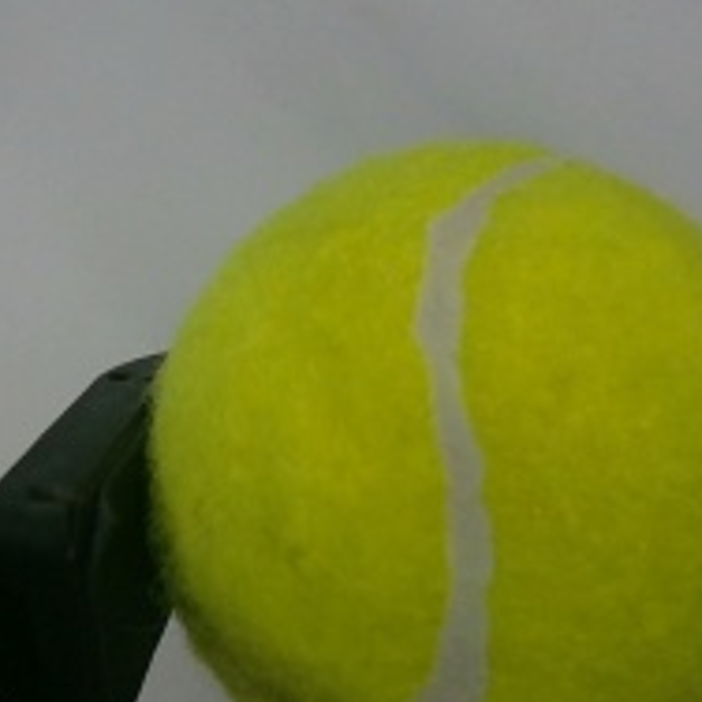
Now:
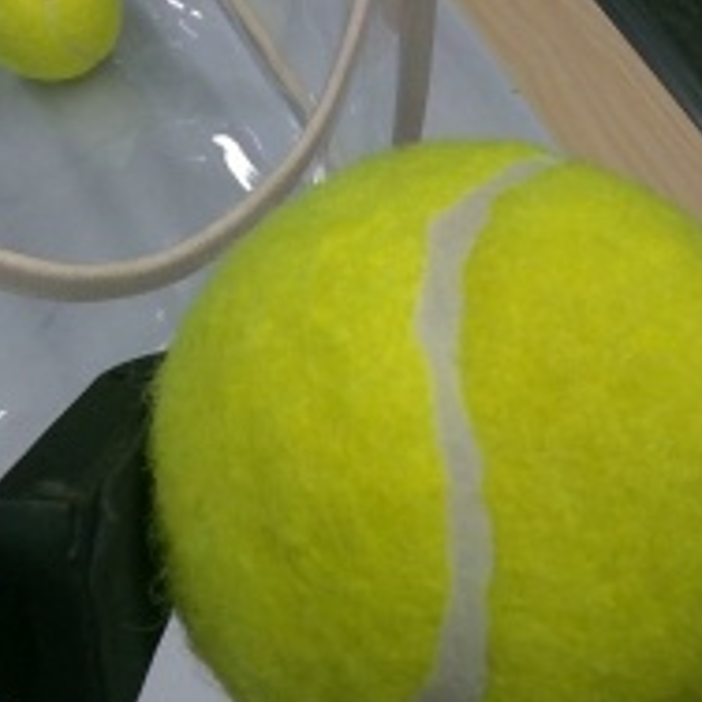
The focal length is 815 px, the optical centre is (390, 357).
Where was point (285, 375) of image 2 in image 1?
moved
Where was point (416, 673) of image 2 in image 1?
moved
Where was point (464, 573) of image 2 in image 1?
moved
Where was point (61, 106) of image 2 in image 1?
out of view
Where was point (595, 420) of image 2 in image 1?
moved
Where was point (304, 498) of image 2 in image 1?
moved
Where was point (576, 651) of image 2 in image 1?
moved
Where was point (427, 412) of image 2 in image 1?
moved
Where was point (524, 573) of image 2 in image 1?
moved
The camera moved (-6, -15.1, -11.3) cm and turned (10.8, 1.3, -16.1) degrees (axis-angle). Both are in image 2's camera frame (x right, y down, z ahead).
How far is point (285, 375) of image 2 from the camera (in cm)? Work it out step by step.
Match in image 1: it moved, so can't triangulate
Depth ~ 6.4 cm
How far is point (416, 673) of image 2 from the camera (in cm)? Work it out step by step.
Match in image 1: it moved, so can't triangulate
Depth ~ 6.1 cm
